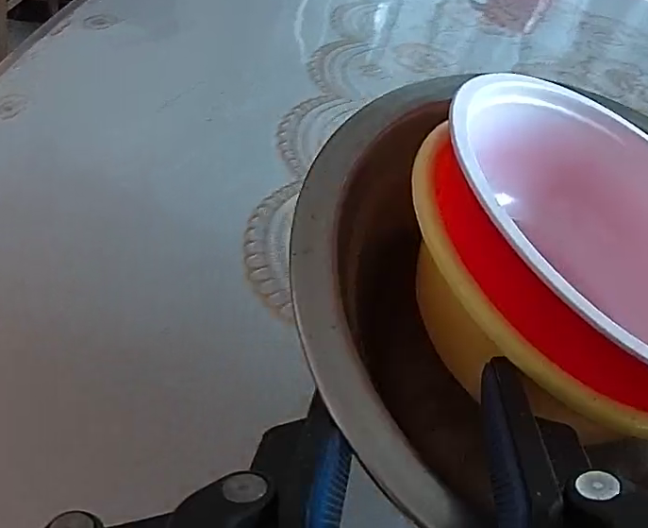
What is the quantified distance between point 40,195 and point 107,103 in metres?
0.09

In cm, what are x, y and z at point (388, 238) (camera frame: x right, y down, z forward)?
(1.6, -0.6, 14.1)

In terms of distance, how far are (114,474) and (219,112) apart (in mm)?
215

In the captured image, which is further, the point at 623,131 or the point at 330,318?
the point at 623,131

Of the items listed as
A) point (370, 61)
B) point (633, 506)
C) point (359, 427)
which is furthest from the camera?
point (370, 61)

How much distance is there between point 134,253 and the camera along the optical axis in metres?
0.25

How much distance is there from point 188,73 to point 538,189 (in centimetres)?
26.2

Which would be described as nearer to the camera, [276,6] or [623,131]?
[623,131]

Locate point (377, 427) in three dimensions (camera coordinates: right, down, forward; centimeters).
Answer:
(0.9, 2.8, 9.6)

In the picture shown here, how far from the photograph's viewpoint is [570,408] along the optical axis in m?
0.10

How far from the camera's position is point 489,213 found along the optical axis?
4.18 inches

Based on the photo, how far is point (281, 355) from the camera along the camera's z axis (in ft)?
0.74

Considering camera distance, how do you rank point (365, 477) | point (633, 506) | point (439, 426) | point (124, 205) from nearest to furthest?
point (633, 506) < point (439, 426) < point (365, 477) < point (124, 205)

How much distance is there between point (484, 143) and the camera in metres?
0.14

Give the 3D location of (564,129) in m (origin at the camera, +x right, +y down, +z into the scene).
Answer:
(0.072, -0.040, 0.160)

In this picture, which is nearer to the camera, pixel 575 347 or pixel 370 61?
pixel 575 347

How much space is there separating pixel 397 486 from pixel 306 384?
128 millimetres

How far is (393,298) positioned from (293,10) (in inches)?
14.86

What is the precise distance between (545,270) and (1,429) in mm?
187

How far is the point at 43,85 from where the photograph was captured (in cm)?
32.0

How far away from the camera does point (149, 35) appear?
38.0 cm

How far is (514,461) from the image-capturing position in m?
0.08

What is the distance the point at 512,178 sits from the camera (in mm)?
158
